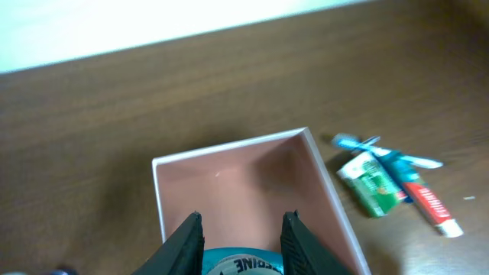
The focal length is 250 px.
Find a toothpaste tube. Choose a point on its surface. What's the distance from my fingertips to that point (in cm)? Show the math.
Where the fingertips would meet: at (242, 225), depth ~ 9.5 cm
Toothpaste tube: at (405, 175), depth ~ 39.2 cm
Ahead = object depth - fingertip depth = 39.2 - 9.5 = 29.7 cm
Right of the fingertips ~ 25.6 cm
Down from the fingertips ~ 2.6 cm
Total distance = sqrt(ahead**2 + right**2 + down**2) = sqrt(29.7**2 + 25.6**2 + 2.6**2) = 39.3 cm
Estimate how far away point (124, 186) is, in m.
0.349
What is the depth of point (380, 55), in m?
0.546
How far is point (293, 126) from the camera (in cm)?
43.2
